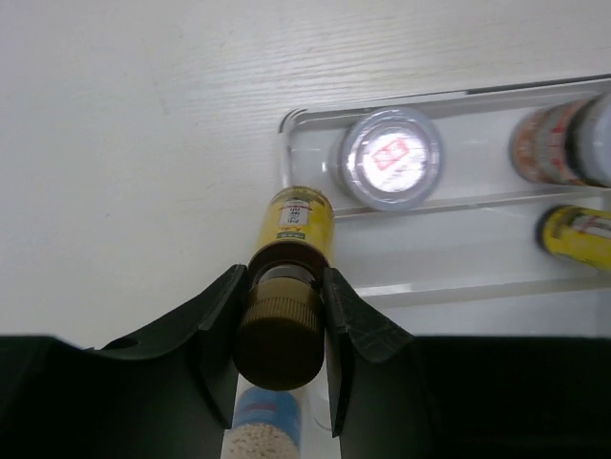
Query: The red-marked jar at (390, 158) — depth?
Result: Around 220 mm.
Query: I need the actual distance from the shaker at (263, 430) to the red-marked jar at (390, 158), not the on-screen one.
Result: Around 204 mm.
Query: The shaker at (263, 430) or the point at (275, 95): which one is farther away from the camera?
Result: The point at (275, 95).
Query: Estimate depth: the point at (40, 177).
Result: Around 338 mm.
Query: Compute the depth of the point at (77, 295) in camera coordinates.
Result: Around 356 mm.
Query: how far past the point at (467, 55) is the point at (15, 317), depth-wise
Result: Around 56 mm.
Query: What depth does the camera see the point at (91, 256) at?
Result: Around 348 mm.
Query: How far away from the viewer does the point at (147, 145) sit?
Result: Around 329 mm.
